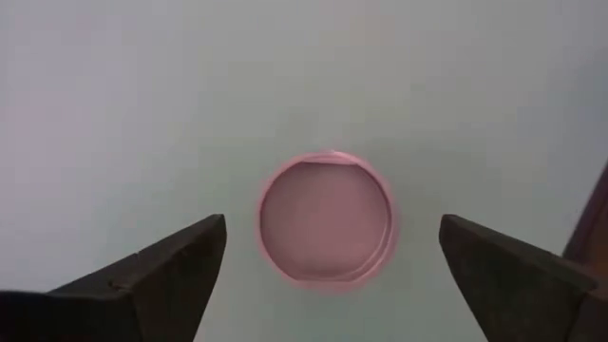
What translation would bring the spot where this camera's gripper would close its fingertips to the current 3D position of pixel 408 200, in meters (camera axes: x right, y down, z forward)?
(0.053, -0.003, 0.080)

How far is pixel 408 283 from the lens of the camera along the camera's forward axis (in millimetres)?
195

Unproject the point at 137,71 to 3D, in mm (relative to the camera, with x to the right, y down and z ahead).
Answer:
(-97, -58, 174)

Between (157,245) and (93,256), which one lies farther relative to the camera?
(93,256)

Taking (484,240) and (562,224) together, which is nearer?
(484,240)

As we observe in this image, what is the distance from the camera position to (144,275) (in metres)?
0.063

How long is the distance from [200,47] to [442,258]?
19.4 centimetres

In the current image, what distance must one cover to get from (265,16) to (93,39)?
0.320 feet

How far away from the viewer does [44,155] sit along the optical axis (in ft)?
0.577

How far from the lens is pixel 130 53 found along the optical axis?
173 millimetres

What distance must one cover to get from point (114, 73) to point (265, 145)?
0.095 metres

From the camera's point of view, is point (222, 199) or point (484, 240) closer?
point (484, 240)

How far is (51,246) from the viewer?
0.594 feet

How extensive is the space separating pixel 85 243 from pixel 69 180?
0.125 ft

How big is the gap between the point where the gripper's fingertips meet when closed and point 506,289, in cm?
5.3

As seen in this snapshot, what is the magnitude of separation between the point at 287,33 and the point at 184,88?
6.7cm

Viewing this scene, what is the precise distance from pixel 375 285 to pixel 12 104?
0.780ft

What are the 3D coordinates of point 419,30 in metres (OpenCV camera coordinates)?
(0.066, -0.084, 0.179)

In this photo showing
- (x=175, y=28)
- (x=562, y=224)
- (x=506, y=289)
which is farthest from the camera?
(x=562, y=224)

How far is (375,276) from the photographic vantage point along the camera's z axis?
192 millimetres

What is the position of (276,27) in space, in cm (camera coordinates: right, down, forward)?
(-1.7, -8.4, 17.5)

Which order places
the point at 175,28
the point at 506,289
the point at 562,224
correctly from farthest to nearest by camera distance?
1. the point at 562,224
2. the point at 175,28
3. the point at 506,289

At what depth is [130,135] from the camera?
6.97 inches

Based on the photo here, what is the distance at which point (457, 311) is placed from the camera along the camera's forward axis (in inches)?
7.85

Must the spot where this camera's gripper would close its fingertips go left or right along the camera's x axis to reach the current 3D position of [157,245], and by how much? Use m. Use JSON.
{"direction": "left", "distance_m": 0.049}

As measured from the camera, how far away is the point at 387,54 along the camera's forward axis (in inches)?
7.07

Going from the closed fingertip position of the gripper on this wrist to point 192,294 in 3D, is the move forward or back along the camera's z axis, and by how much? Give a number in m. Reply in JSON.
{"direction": "back", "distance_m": 0.028}
